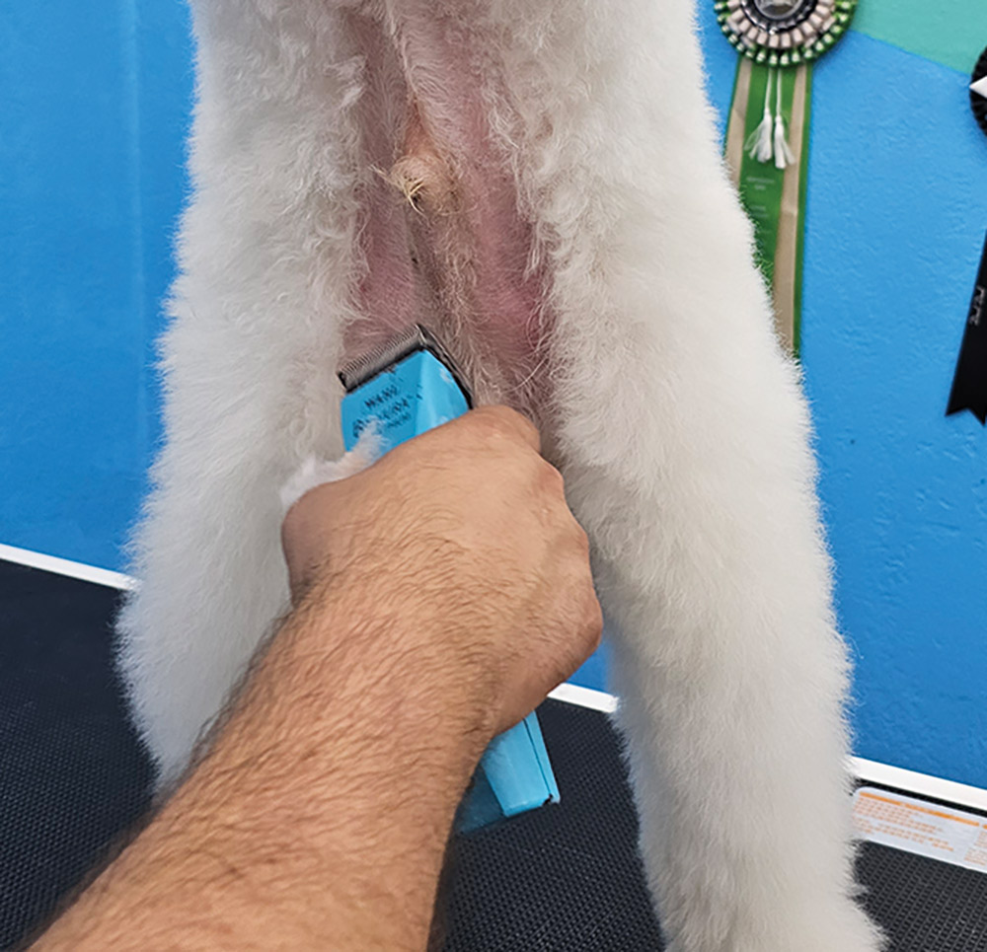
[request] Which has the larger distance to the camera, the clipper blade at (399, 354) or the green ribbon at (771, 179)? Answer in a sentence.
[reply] For the clipper blade at (399, 354) versus the green ribbon at (771, 179), the deeper object is the green ribbon.
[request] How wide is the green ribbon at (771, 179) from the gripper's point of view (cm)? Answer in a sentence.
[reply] The green ribbon at (771, 179) measures 4.4cm across.
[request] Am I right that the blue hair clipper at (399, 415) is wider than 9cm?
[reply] no
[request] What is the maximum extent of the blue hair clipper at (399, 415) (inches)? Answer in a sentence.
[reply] The physical length of the blue hair clipper at (399, 415) comes to roughly 6.4in.
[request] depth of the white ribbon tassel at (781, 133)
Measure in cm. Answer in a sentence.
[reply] The camera sees the white ribbon tassel at (781, 133) at a depth of 80.8cm.
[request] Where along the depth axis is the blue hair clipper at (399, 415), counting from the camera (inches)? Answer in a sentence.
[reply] The blue hair clipper at (399, 415) appears at a camera distance of 17.7in.
